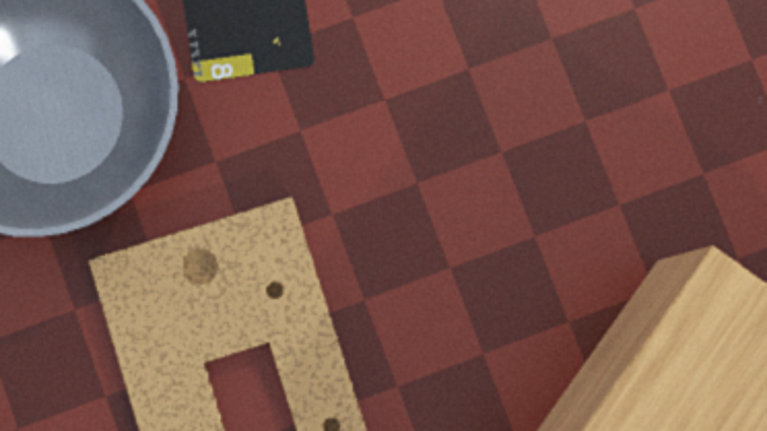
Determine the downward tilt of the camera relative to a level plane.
81°
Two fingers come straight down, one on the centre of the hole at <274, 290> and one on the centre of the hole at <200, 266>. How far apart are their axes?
3 cm
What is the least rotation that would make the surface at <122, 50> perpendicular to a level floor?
42°
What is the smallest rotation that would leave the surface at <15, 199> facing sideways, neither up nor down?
42°
